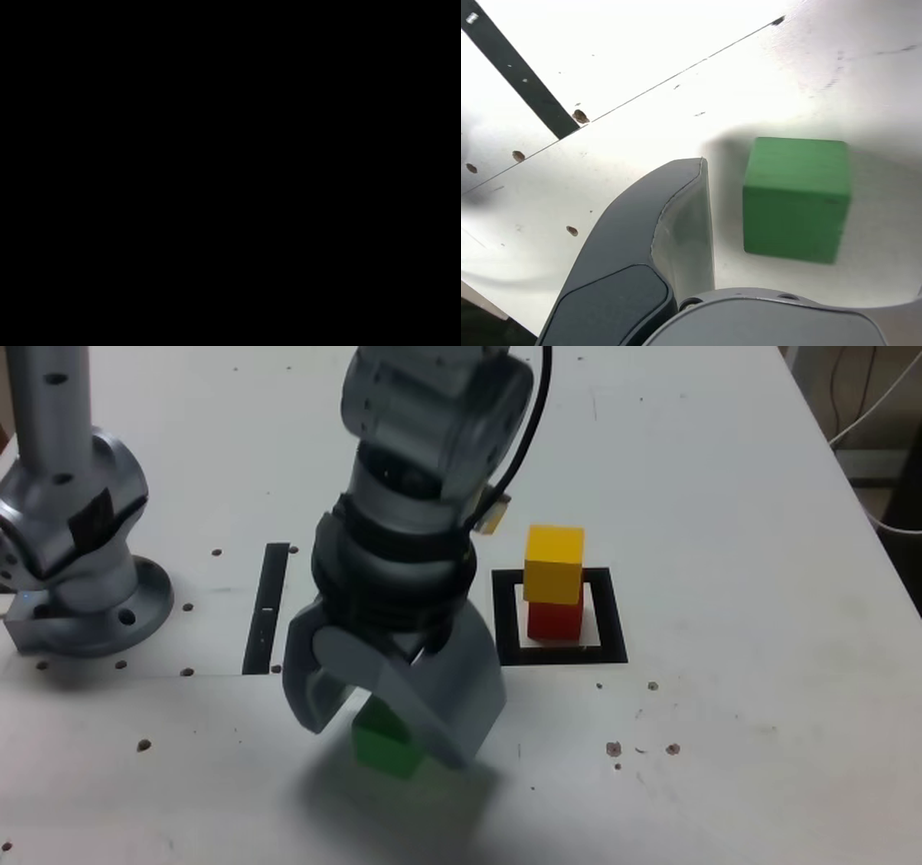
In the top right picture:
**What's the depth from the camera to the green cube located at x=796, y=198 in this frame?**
About 12.2 cm

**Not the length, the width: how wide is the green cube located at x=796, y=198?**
About 3.9 cm

